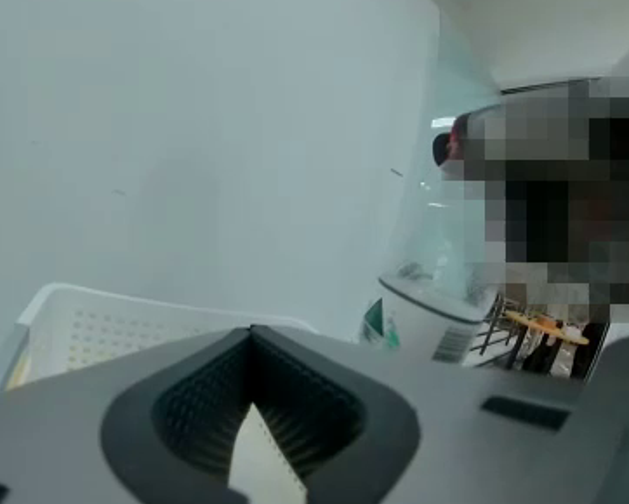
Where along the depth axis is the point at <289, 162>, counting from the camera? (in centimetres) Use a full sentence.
The z-distance from the camera to the point at <289, 162> is 84.6cm.
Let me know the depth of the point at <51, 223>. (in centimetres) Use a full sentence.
The depth of the point at <51, 223> is 49.2cm.
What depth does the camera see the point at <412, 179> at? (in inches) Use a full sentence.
In camera coordinates, the point at <412, 179> has a depth of 48.3in.
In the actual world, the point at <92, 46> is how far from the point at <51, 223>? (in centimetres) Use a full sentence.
The estimated distance from the point at <51, 223> to the point at <92, 46> is 52.5cm.
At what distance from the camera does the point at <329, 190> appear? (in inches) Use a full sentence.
The camera is separated from the point at <329, 190> by 38.2in.
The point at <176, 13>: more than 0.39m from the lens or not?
yes
